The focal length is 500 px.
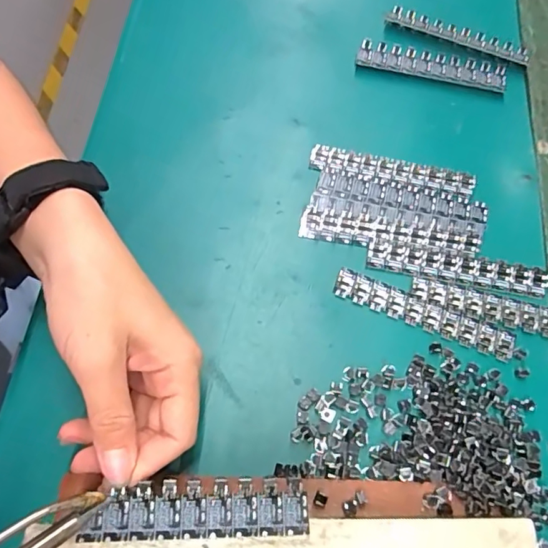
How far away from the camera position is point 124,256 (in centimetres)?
23.8

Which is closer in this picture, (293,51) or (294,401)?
(294,401)

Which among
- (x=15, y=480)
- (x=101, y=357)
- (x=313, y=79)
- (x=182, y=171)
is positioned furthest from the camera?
(x=313, y=79)

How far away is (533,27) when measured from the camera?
391 millimetres

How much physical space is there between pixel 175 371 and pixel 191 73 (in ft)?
0.787

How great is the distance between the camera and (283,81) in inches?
14.57

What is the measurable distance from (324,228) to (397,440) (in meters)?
0.131

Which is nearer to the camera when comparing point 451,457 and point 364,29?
point 451,457

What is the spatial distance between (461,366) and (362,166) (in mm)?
141

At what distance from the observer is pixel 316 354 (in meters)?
0.286

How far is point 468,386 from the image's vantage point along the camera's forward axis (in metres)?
0.278

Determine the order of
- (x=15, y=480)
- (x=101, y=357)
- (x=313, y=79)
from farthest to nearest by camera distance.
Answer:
1. (x=313, y=79)
2. (x=15, y=480)
3. (x=101, y=357)

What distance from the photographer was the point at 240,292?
30.1 centimetres

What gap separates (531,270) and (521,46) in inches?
7.39

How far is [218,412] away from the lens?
0.273 metres

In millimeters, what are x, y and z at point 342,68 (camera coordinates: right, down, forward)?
(51, -153, 371)

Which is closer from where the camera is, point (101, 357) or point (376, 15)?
point (101, 357)

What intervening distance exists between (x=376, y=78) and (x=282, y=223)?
0.142 metres

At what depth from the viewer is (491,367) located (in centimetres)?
28.5

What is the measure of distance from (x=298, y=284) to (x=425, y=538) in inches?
5.80

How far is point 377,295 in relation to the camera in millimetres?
302

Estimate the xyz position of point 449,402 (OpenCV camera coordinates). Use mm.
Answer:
(95, 69, 269)

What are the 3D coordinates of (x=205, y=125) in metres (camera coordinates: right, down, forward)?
(-0.048, -0.104, 0.351)
